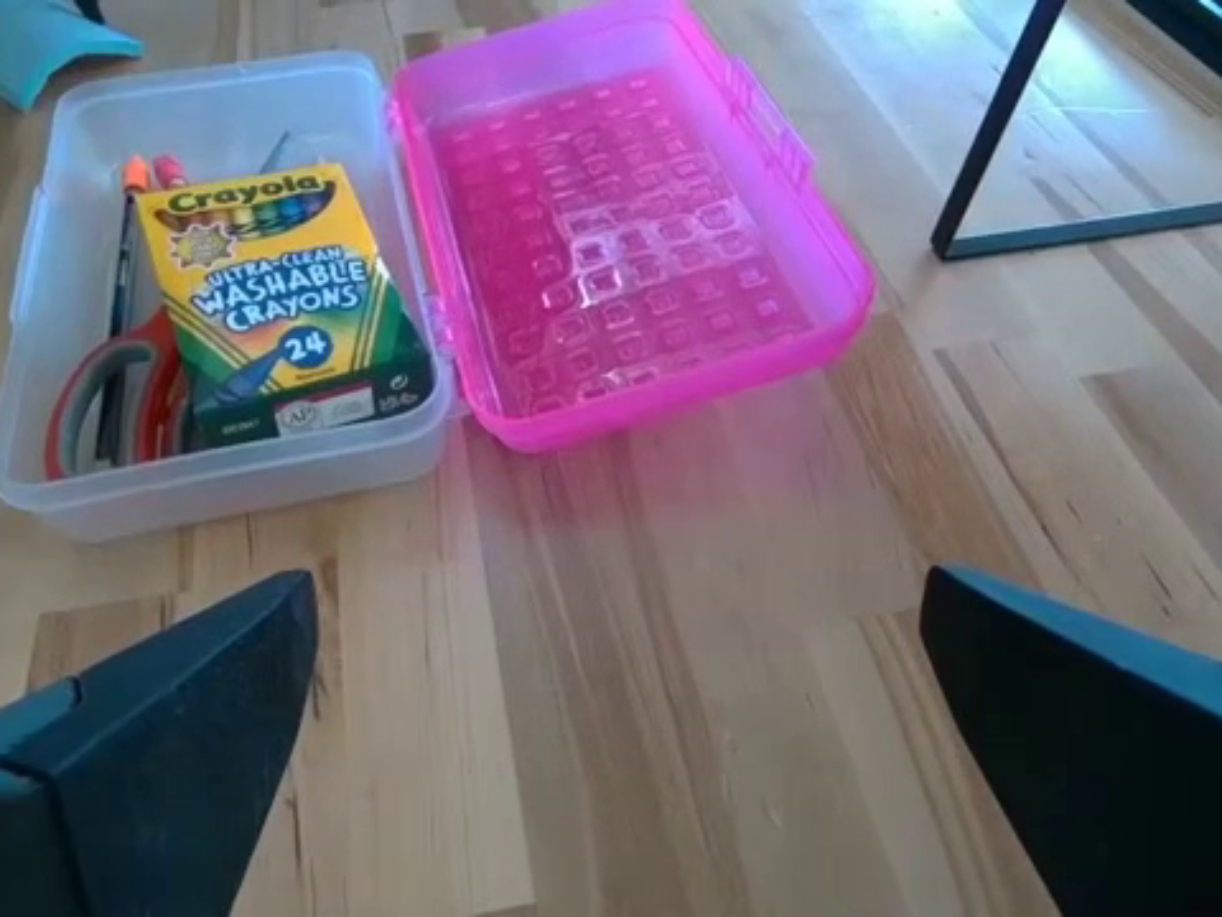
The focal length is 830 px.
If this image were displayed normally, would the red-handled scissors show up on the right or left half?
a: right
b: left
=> b
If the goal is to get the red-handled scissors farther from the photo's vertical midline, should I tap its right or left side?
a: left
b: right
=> b
